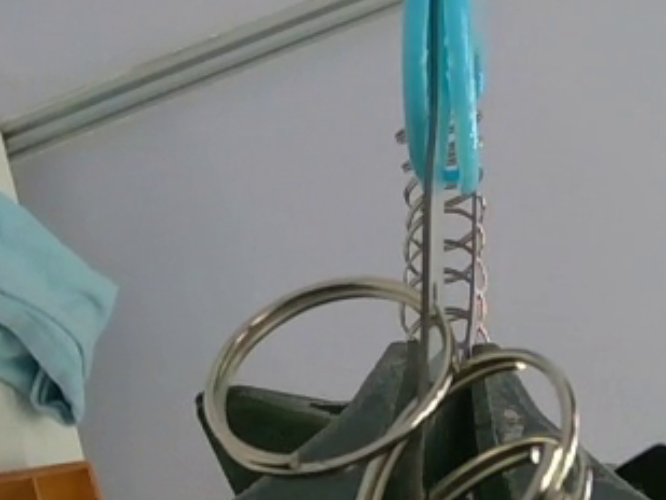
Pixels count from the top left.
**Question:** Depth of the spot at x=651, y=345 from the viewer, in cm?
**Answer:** 77.2

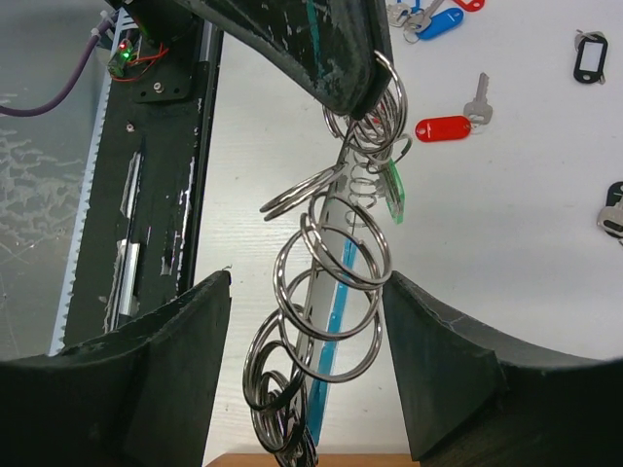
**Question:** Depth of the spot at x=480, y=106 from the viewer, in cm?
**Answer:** 34.4

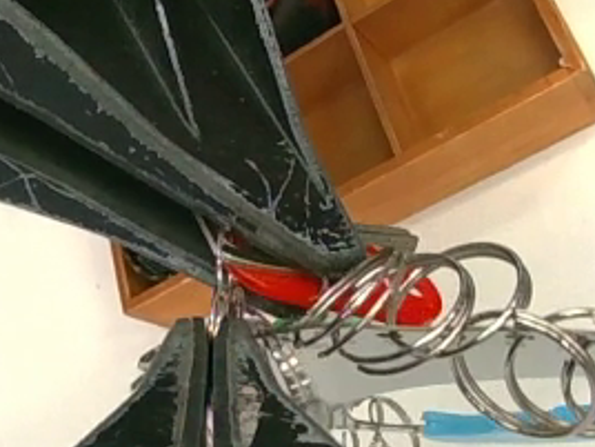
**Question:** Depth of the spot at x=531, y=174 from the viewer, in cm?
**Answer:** 42.1

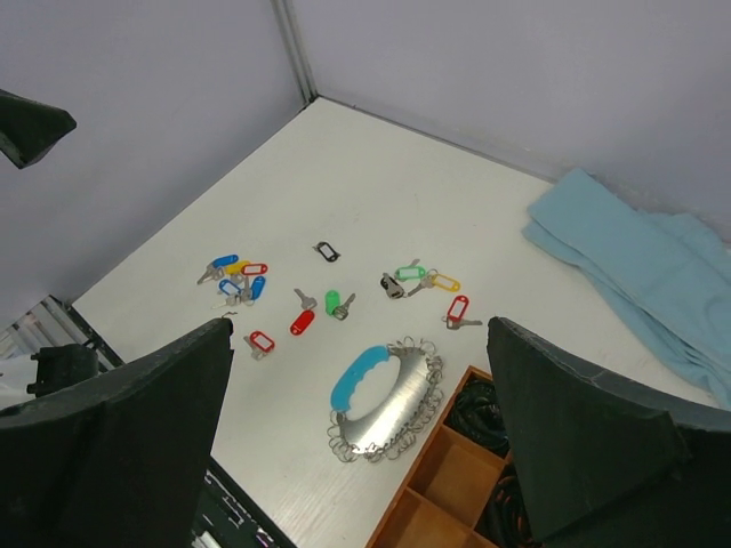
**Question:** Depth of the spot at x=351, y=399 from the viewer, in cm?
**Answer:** 63.1

